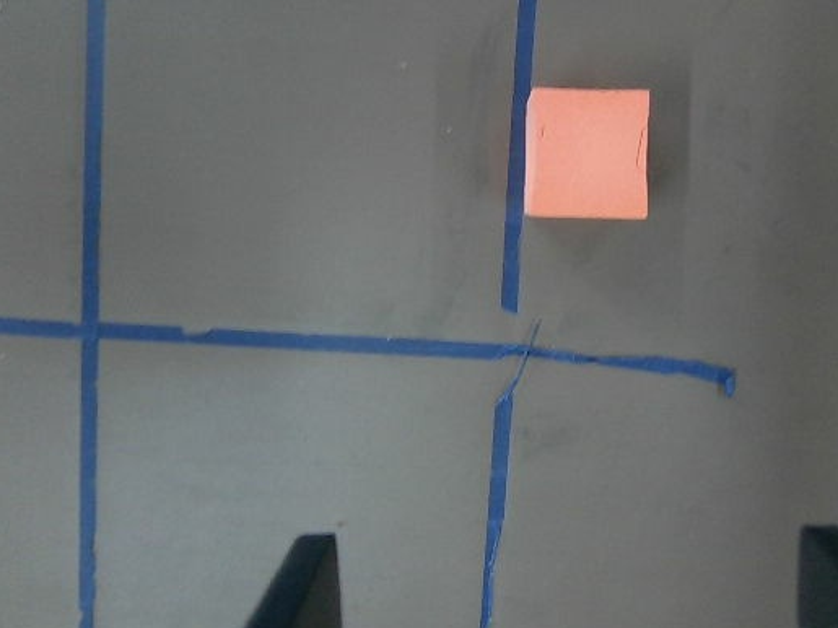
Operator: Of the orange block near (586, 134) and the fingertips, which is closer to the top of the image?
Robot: the orange block near (586, 134)
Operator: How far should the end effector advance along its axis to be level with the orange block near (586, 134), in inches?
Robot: 8.9
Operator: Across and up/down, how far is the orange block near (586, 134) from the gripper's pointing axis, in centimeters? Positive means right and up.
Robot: [2.5, 10.5]
